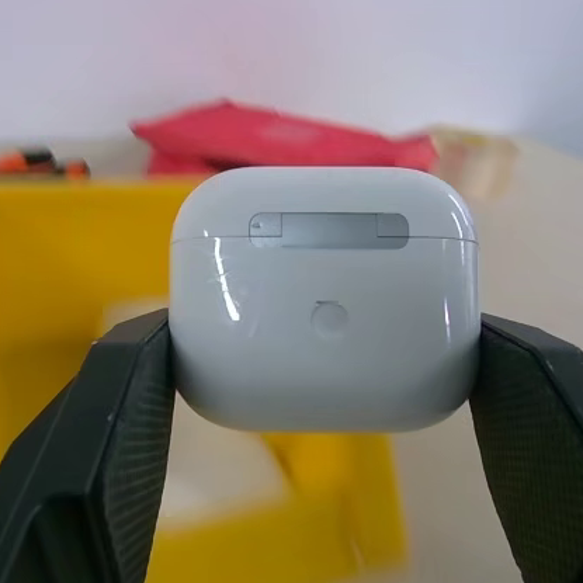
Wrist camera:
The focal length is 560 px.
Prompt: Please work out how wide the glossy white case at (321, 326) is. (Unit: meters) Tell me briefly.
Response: Width-wise, the glossy white case at (321, 326) comes in at 0.050 meters.

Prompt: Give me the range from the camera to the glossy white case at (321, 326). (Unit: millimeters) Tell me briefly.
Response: The distance from the camera to the glossy white case at (321, 326) is 88 millimeters.

